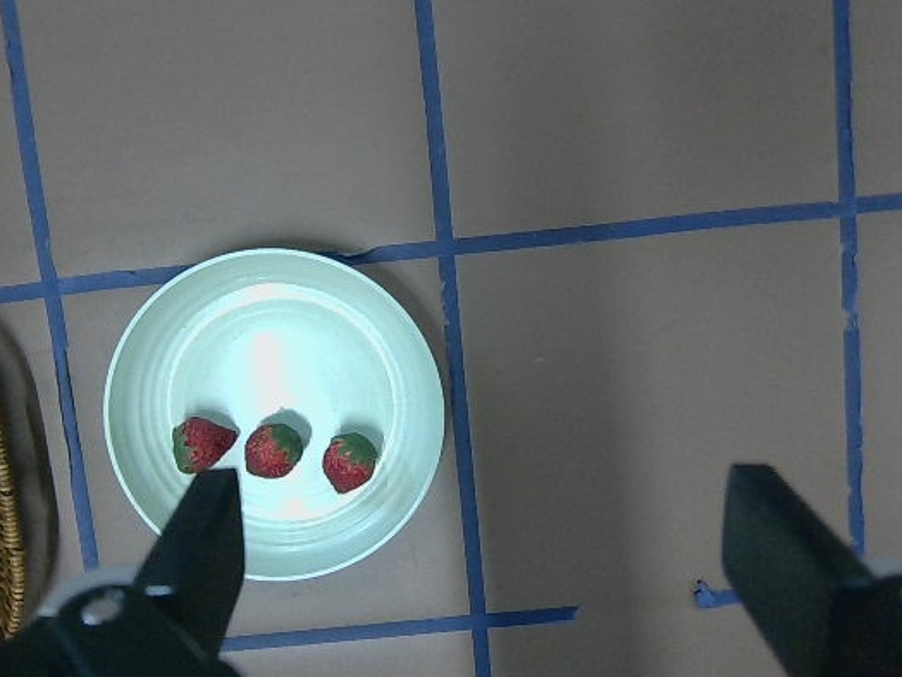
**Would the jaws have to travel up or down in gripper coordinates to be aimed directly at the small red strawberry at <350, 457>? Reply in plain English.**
Move the gripper down.

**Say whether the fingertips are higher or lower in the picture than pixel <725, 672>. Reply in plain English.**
In the picture, the fingertips appear higher than pixel <725, 672>.

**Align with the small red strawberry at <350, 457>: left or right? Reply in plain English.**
That's left.

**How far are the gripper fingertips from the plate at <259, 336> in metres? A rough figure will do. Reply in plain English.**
It's 0.34 m.

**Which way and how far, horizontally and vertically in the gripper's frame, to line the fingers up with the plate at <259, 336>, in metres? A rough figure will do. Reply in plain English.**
It's 0.12 m left and 0.05 m down.

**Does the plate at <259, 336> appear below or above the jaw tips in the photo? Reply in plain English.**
In the photo, the plate at <259, 336> is above the jaw tips.

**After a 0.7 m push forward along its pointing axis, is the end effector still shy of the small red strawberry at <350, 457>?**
no

